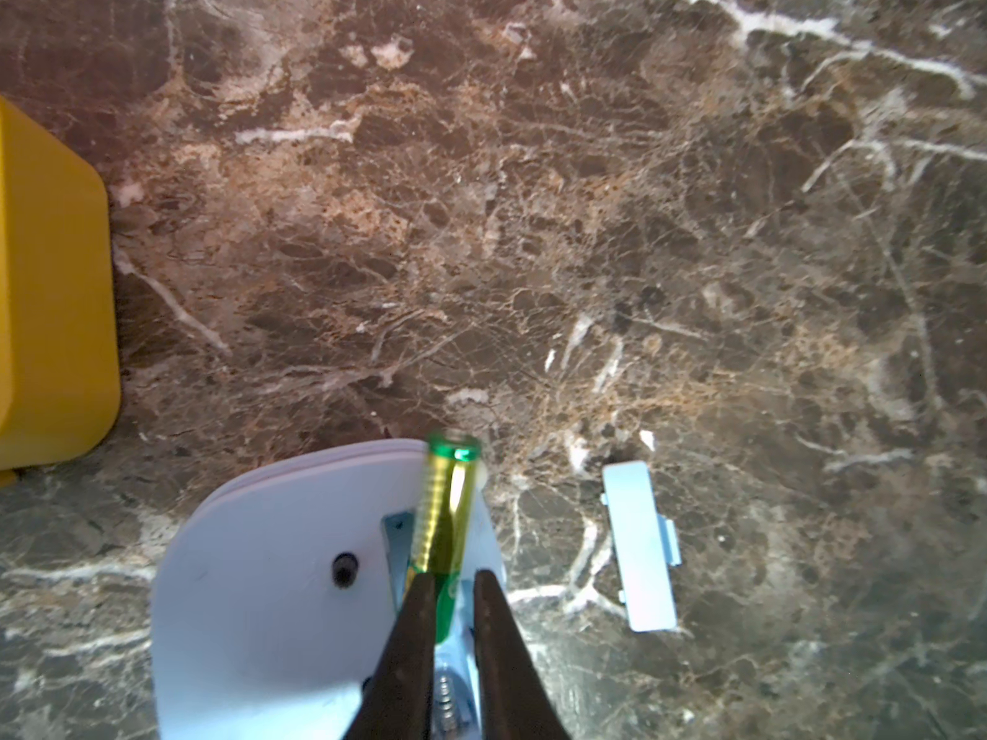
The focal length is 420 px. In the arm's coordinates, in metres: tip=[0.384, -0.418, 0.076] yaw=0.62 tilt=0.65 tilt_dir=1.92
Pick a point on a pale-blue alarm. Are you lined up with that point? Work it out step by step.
Pale-blue alarm: at (265, 576)
Spot straight below the gripper: (447, 586)
Error right in the image ~ -0.044 m
Error up in the image ~ 0.001 m
Image right, in the arm's axes = (cos(yaw), sin(yaw)) = (cos(0.62), sin(0.62)) = (0.814, 0.581)
Image up, in the arm's axes = (-sin(yaw), cos(yaw)) = (-0.581, 0.814)
Move = error right * image right + error up * image up = -0.044 * (0.814, 0.581) + 0.001 * (-0.581, 0.814) = (-0.036, -0.025) m
New position = tip + move = (0.384, -0.418) + (-0.036, -0.025) = (0.348, -0.443) m
Distance to move = sqrt((-0.036)**2 + (-0.025)**2) = 0.044 m
Lined up (within 0.02 m)? 0.044 >= 0.02, so no
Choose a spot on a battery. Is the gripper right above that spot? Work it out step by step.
Battery: at (441, 511)
Spot straight below the gripper: (447, 586)
Error right in the image ~ -0.002 m
Error up in the image ~ 0.016 m
Image right, in the arm's axes = (cos(yaw), sin(yaw)) = (cos(0.62), sin(0.62)) = (0.814, 0.581)
Image up, in the arm's axes = (-sin(yaw), cos(yaw)) = (-0.581, 0.814)
Move = error right * image right + error up * image up = -0.002 * (0.814, 0.581) + 0.016 * (-0.581, 0.814) = (-0.011, 0.012) m
New position = tip + move = (0.384, -0.418) + (-0.011, 0.012) = (0.373, -0.406) m
Distance to move = sqrt((-0.011)**2 + 0.012**2) = 0.016 m
Lined up (within 0.02 m)? 0.016 < 0.02, so yes
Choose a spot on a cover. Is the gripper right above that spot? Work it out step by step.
Cover: at (640, 545)
Spot straight below the gripper: (447, 586)
Error right in the image ~ 0.083 m
Error up in the image ~ -0.006 m, after correcting for the viewing angle (in raw pixels, the point is above the landing spot)
Image right, in the arm's axes = (cos(yaw), sin(yaw)) = (cos(0.62), sin(0.62)) = (0.814, 0.581)
Image up, in the arm's axes = (-sin(yaw), cos(yaw)) = (-0.581, 0.814)
Move = error right * image right + error up * image up = 0.083 * (0.814, 0.581) + (-0.006) * (-0.581, 0.814) = (0.071, 0.043) m
New position = tip + move = (0.384, -0.418) + (0.071, 0.043) = (0.455, -0.375) m
Distance to move = sqrt(0.071**2 + 0.043**2) = 0.083 m
Lined up (within 0.02 m)? 0.083 >= 0.02, so no
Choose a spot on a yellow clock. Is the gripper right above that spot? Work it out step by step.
Yellow clock: at (53, 286)
Spot straight below the gripper: (447, 586)
Error right in the image ~ -0.105 m
Error up in the image ~ 0.071 m
Image right, in the arm's axes = (cos(yaw), sin(yaw)) = (cos(0.62), sin(0.62)) = (0.814, 0.581)
Image up, in the arm's axes = (-sin(yaw), cos(yaw)) = (-0.581, 0.814)
Move = error right * image right + error up * image up = -0.105 * (0.814, 0.581) + 0.071 * (-0.581, 0.814) = (-0.127, -0.003) m
New position = tip + move = (0.384, -0.418) + (-0.127, -0.003) = (0.257, -0.421) m
Distance to move = sqrt((-0.127)**2 + (-0.003)**2) = 0.127 m
Lined up (within 0.02 m)? 0.127 >= 0.02, so no
